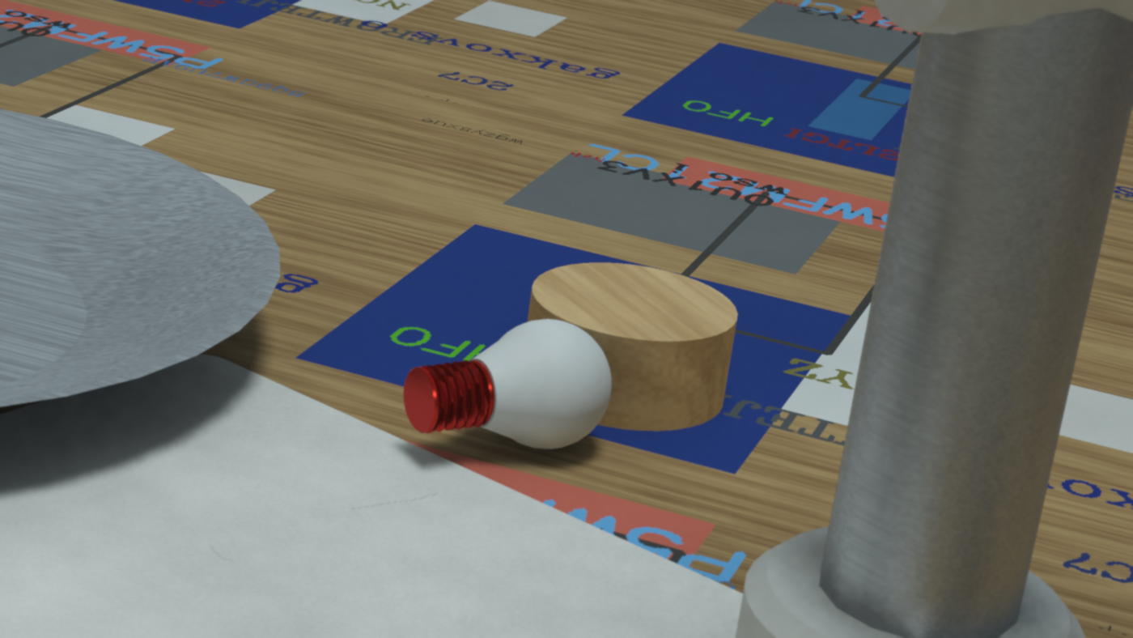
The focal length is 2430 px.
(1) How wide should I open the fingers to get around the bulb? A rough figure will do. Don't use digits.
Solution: one inch
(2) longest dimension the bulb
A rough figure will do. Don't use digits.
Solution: two inches
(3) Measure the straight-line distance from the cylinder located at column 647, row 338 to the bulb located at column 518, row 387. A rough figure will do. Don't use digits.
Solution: two inches
